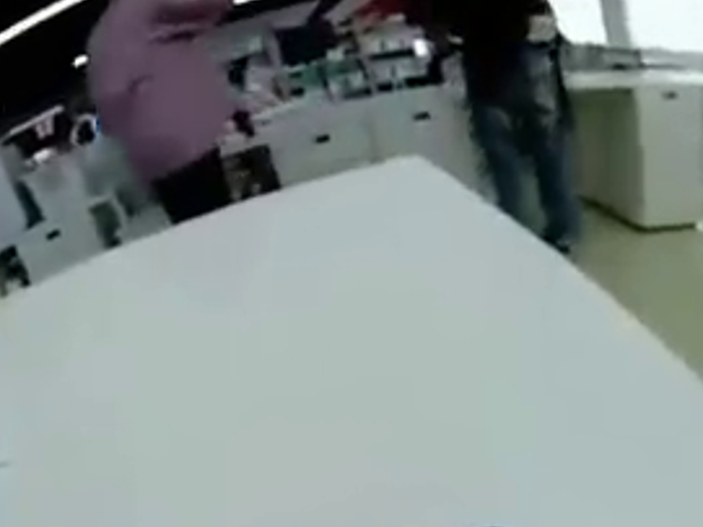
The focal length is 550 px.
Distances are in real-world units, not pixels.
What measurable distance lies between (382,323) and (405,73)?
5207 mm

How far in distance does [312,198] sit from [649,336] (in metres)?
0.596

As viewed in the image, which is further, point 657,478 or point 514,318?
point 514,318

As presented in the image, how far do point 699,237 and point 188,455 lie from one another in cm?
270.0

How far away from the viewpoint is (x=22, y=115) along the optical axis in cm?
488.5

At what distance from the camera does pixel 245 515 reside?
232mm

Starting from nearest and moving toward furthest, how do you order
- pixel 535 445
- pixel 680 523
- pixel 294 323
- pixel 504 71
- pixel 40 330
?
1. pixel 680 523
2. pixel 535 445
3. pixel 294 323
4. pixel 40 330
5. pixel 504 71

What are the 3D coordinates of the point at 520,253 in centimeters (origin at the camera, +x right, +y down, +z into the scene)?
(14.0, -1.4, 45.0)

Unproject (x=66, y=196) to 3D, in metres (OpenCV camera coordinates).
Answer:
(-1.214, -0.372, 2.185)

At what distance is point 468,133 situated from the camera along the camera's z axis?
7.349 ft

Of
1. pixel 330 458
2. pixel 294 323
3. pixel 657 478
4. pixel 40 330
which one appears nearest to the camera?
pixel 657 478

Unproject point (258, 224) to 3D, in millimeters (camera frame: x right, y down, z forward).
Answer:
(-127, -57, 761)

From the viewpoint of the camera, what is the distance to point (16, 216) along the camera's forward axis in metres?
2.145

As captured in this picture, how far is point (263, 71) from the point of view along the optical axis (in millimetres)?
5906

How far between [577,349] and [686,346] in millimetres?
1546

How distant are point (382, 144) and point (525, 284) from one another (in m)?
1.896

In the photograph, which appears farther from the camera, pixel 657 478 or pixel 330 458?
pixel 330 458

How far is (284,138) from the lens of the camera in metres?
2.222

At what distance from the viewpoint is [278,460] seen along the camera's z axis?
265mm

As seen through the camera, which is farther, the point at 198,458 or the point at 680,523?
the point at 198,458

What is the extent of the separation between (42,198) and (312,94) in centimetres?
390.6

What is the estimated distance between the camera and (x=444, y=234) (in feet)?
1.743

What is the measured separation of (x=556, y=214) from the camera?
210.7 centimetres
